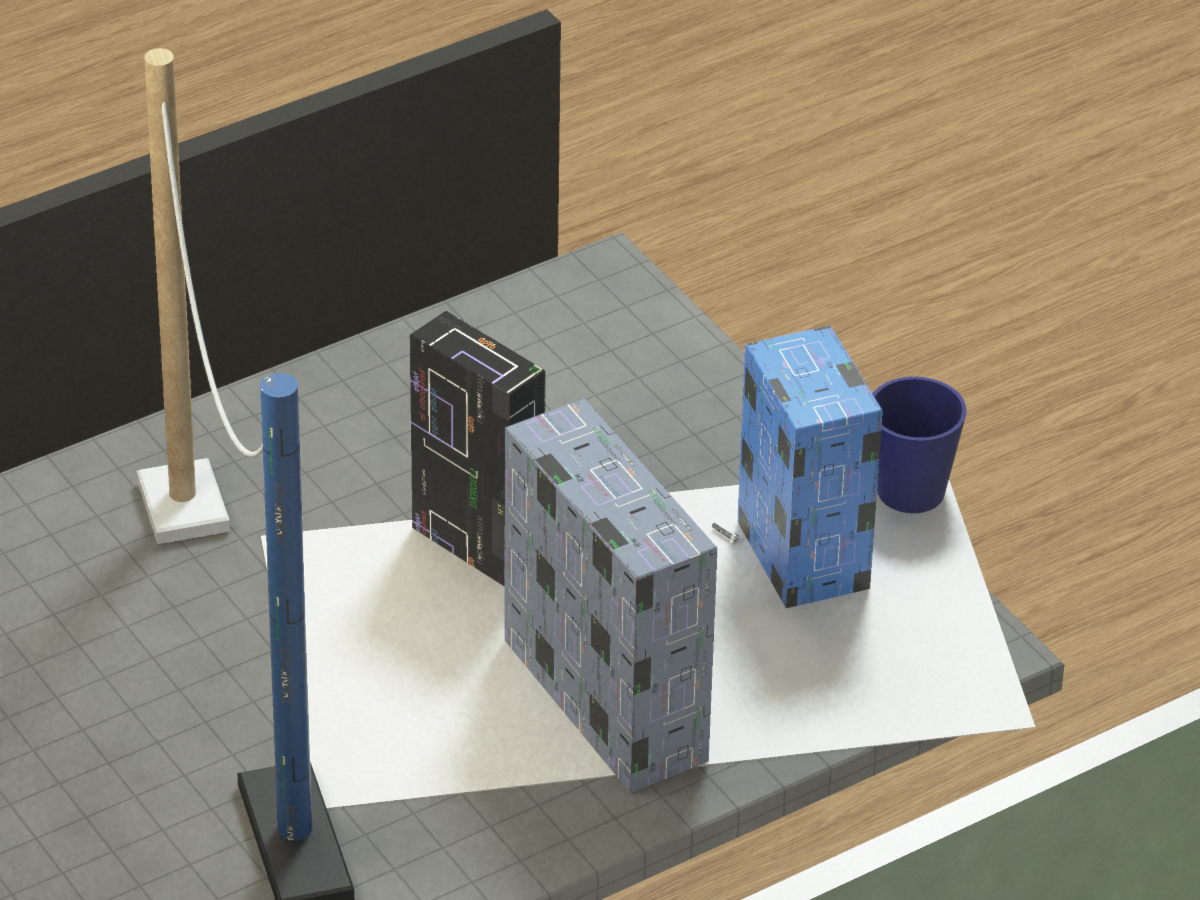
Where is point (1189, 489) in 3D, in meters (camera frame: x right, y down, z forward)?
(0.578, 0.039, 4.824)

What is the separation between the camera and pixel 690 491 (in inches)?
140.24

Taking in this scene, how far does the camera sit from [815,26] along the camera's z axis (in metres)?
5.395

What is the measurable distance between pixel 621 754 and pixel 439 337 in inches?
12.66

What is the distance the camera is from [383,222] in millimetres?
3797

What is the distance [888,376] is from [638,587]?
176.9cm

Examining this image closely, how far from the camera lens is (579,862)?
3.280 m

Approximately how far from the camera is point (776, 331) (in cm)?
499.8

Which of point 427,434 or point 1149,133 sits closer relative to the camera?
point 427,434

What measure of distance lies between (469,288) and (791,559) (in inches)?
21.74

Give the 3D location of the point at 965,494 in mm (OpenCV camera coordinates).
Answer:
(357, 43, 4813)

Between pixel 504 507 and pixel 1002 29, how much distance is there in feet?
6.854

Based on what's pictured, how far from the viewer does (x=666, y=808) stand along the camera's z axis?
331.9 centimetres

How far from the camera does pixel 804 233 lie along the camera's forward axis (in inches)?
201.53

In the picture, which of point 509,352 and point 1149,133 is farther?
point 1149,133

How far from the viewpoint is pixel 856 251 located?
16.725ft

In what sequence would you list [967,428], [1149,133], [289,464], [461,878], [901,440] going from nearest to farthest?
[289,464] → [461,878] → [901,440] → [967,428] → [1149,133]

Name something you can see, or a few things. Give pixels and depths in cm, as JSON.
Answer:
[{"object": "cup", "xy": [917, 441], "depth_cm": 348.9}]
